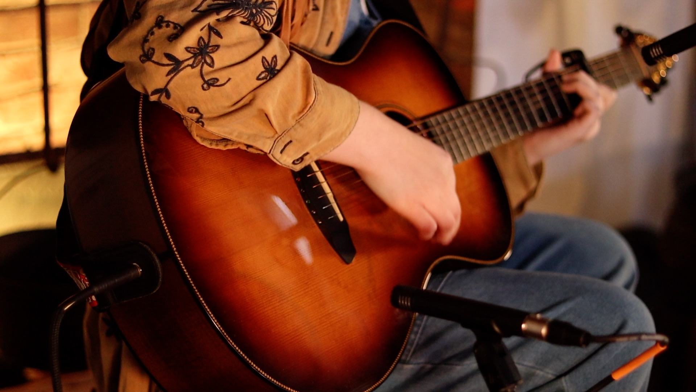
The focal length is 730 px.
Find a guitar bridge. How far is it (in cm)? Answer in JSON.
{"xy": [325, 210], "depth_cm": 100.2}
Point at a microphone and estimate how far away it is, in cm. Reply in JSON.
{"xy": [488, 316], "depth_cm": 82.4}
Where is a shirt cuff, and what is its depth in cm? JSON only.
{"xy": [317, 127], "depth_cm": 90.8}
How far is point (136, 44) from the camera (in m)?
0.827
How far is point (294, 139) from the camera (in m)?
0.904
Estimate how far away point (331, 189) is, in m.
1.023
